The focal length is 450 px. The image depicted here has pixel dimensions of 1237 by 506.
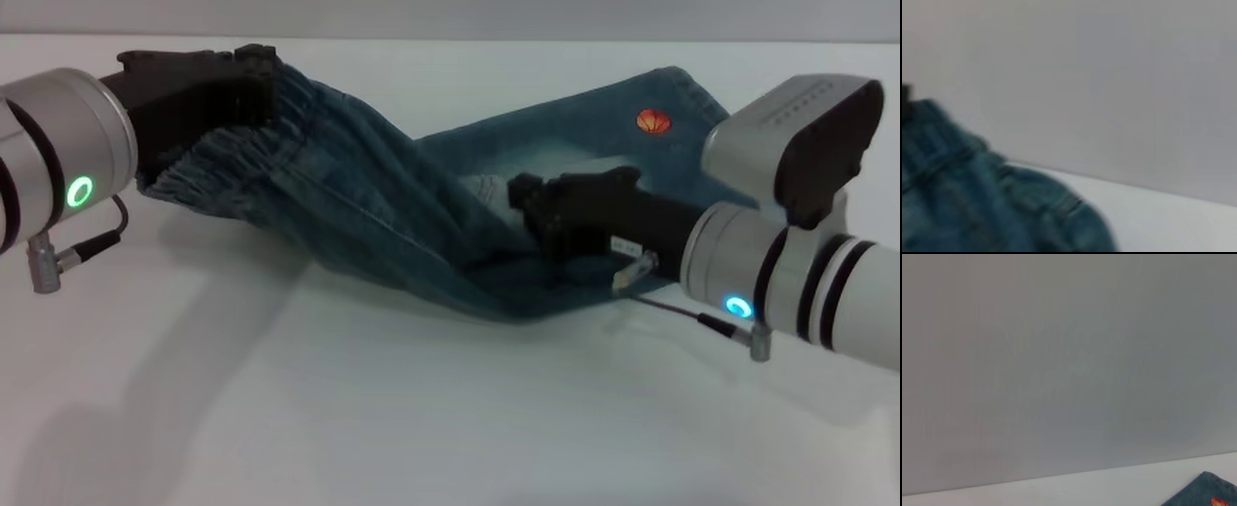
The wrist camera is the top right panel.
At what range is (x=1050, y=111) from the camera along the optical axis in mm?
528

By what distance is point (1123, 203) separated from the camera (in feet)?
1.55

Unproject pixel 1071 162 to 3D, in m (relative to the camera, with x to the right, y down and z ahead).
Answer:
(0.002, 0.044, 0.550)

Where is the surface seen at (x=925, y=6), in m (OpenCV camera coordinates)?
(-0.172, -0.142, 0.562)

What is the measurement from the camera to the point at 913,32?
607 mm

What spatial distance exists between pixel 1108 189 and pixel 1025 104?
14.2cm

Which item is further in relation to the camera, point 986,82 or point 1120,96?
point 986,82

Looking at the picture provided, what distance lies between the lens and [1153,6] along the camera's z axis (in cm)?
38.4

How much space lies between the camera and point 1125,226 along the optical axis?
1.415ft

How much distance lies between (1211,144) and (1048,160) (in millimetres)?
227

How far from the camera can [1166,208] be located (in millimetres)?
448

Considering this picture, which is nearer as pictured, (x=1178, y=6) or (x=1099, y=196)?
(x=1178, y=6)

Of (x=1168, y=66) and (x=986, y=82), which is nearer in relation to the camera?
(x=1168, y=66)

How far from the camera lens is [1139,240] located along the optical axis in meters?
0.41

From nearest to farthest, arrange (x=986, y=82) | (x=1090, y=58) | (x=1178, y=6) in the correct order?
1. (x=1178, y=6)
2. (x=1090, y=58)
3. (x=986, y=82)

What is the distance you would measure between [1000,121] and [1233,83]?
31.5 cm

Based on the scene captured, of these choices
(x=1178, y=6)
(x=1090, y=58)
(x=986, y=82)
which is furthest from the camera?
(x=986, y=82)

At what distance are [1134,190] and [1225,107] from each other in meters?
0.15

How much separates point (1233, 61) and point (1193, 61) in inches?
1.31

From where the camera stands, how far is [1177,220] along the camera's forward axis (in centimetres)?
42.4

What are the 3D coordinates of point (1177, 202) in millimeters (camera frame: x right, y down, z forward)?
(109, 77, 457)

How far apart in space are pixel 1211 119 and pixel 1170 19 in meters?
0.09

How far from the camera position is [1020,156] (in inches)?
23.86
